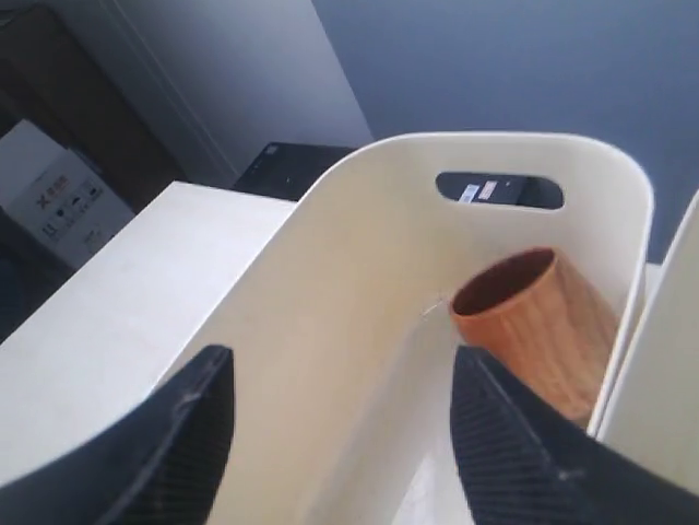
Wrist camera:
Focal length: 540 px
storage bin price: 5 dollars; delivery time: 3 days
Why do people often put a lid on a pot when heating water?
A lid keeps the heat in, so the water boils faster.

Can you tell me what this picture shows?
A brown, wood-look cup lies on its side in a cream-coloured bin with a handle slot, with two dark gripper fingers in the foreground.

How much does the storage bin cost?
5 dollars.

Let me know the depth of the surface at column 583, row 363.
about 0.259 metres

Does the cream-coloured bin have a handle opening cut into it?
Yes, it does.

